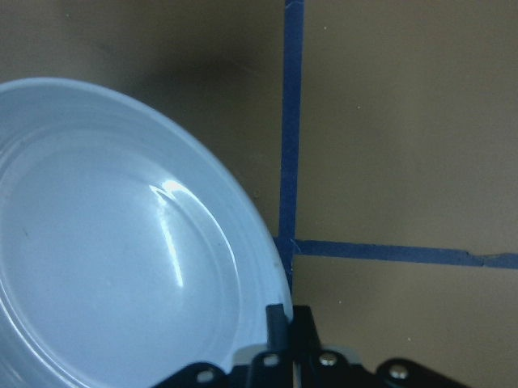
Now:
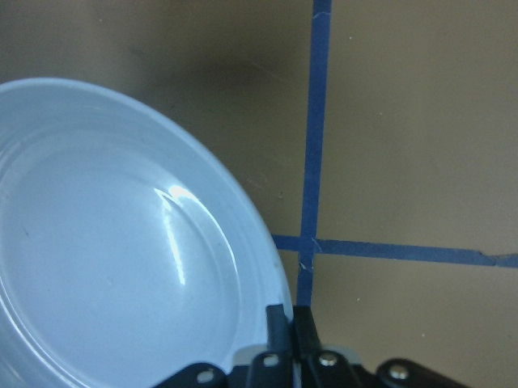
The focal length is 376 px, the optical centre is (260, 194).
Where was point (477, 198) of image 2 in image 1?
[463, 195]
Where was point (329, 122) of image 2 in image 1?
[305, 117]
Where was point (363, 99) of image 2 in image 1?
[340, 92]
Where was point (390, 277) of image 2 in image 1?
[373, 279]
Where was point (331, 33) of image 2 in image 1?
[304, 23]
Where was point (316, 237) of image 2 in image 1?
[295, 237]
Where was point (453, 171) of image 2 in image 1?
[437, 168]
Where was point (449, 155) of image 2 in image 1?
[432, 151]
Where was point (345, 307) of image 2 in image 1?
[326, 310]
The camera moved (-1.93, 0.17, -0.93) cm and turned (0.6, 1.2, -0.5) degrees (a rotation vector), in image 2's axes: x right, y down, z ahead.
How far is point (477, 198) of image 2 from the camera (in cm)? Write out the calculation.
In image 1: (463, 195)
Lens distortion: small
Without the rotation = (463, 195) rotated by (-0.6, -1.2, 0.5) degrees = (453, 201)
Disparity in x = 453 - 477 = -24 px
Pixels from centre = 453 - 260 = 193 px
Depth = (focal length * move right - pixels from centre * move ahead) / disparity = (376 * (-1.93) - 193 * (-0.93)) / (-24) = (-725.68 - (-179.49)) / (-24) = -546.19 / (-24) = 22.8 cm
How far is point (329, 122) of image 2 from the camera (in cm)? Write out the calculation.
In image 1: (305, 117)
Lens distortion: small
Without the rotation = (305, 117) rotated by (-0.6, -1.2, 0.5) degrees = (298, 122)
Disparity in x = 298 - 329 = -31 px
Pixels from centre = 298 - 260 = 38 px
Depth = (focal length * move right - pixels from centre * move ahead) / disparity = (376 * (-1.93) - 38 * (-0.93)) / (-31) = (-725.68 - (-35.34)) / (-31) = -690.34 / (-31) = 22.3 cm
